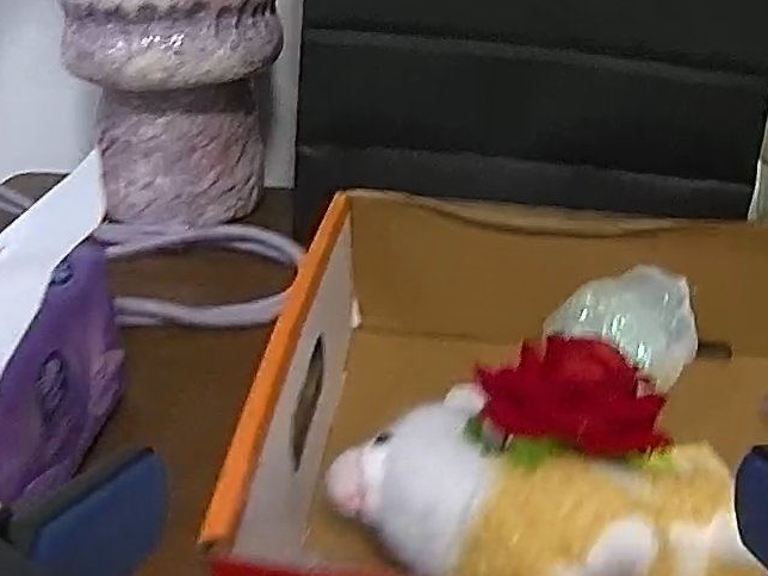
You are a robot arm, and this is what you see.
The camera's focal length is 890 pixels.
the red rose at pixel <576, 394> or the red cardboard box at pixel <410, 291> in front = red rose
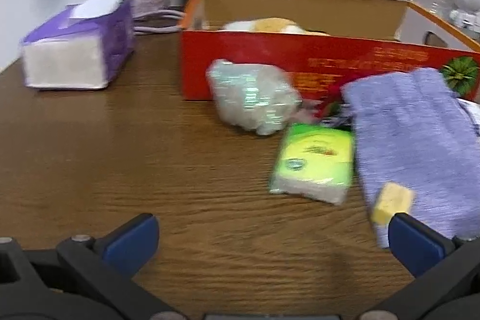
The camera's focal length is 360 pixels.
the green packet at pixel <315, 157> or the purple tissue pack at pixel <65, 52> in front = green packet
